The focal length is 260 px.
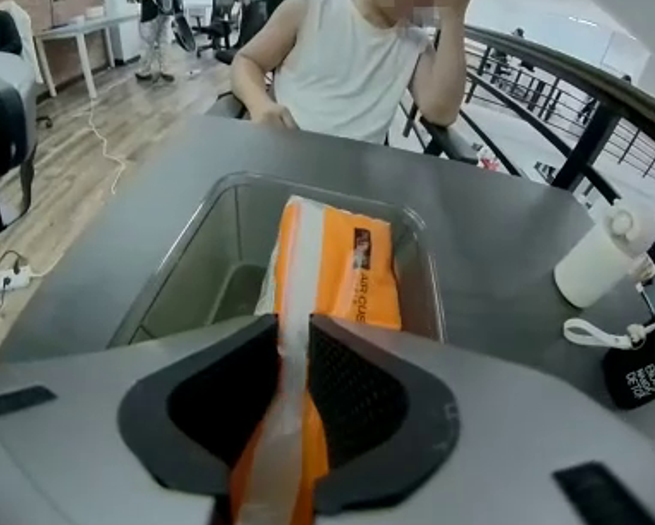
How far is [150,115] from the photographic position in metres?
1.653

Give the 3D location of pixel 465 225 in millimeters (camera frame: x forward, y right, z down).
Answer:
(320, 180, -41)

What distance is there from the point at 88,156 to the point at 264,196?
201.6 cm

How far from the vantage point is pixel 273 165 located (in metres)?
0.317

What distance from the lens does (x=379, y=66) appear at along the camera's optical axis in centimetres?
52.5

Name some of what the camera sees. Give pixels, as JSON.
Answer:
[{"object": "clear holder", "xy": [177, 261]}]

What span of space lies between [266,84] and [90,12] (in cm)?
352.6

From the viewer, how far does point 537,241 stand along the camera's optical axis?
33.2 centimetres

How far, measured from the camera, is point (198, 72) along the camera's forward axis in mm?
2368

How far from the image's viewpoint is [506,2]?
7.032 feet

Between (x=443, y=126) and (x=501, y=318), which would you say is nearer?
(x=501, y=318)

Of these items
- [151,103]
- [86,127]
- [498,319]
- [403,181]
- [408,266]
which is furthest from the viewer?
[151,103]

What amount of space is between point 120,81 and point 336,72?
325.7cm

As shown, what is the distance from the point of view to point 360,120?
583mm

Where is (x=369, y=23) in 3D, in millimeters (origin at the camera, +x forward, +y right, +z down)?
(466, 124, -576)

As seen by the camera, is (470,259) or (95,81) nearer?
(470,259)

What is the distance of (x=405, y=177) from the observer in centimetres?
35.7

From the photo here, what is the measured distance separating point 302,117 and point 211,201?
21.66 inches
